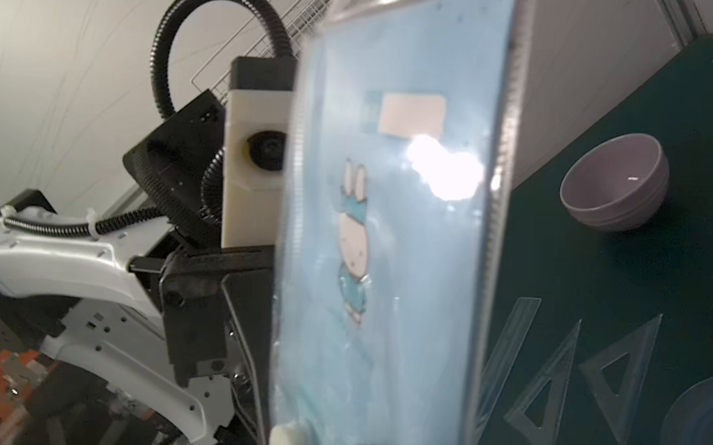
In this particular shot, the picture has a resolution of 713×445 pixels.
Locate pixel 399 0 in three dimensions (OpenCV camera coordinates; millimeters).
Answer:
(8, -38, 81)

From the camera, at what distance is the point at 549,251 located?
54.0 cm

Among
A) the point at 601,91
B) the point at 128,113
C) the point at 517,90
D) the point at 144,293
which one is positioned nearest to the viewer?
the point at 517,90

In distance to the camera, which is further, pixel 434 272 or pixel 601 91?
pixel 601 91

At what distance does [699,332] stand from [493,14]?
405 mm

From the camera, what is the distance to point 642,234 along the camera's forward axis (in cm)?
45.2

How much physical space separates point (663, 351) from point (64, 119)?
85.5 centimetres

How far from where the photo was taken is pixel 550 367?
1.391 ft

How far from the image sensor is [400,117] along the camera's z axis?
8.0cm

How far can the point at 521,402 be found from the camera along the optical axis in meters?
0.42

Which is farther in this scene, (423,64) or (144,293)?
(144,293)

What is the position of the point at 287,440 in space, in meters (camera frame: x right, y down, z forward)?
(-0.018, 0.055, 0.122)

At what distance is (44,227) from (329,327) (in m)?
0.35

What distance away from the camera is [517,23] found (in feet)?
0.19

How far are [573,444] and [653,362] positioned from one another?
0.09 meters

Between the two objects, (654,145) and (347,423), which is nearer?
(347,423)

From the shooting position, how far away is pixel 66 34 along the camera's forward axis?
0.69m

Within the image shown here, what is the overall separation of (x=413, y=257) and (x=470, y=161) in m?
0.02

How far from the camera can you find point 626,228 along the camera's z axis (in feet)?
1.49

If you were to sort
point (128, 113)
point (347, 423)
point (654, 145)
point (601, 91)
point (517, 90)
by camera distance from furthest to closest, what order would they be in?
1. point (128, 113)
2. point (601, 91)
3. point (654, 145)
4. point (347, 423)
5. point (517, 90)

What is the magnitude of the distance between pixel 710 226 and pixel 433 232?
0.47 metres

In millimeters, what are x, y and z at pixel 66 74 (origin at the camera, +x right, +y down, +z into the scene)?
(-432, -209, 716)

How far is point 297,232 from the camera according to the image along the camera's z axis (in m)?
0.12
